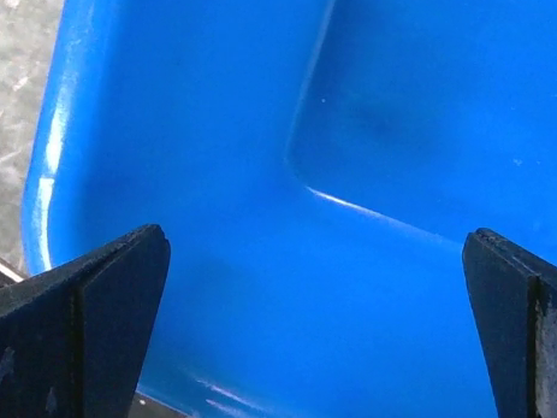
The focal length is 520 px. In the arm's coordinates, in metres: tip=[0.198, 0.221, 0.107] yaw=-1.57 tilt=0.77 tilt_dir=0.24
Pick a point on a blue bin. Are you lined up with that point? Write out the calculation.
Blue bin: pixel (379, 69)
Where the gripper would land if it went straight down: (368, 188)
Error right in the picture: about 0.004 m
Error up in the picture: about 0.055 m
Picture right, in the arm's axes = (cos(yaw), sin(yaw)) = (cos(-1.57), sin(-1.57)) = (0.001, -1.000)
Picture up, in the arm's axes = (-sin(yaw), cos(yaw)) = (1.000, 0.001)
Move = error right * picture right + error up * picture up = 0.004 * (0.001, -1.000) + 0.055 * (1.000, 0.001) = (0.055, -0.004) m
Goal = tip + move = (0.198, 0.221) + (0.055, -0.004) = (0.253, 0.217) m
Length of the move = sqrt(0.055^2 + (-0.004)^2) = 0.055 m
Lined up (within 0.02 m)? 0.055 >= 0.02, so no
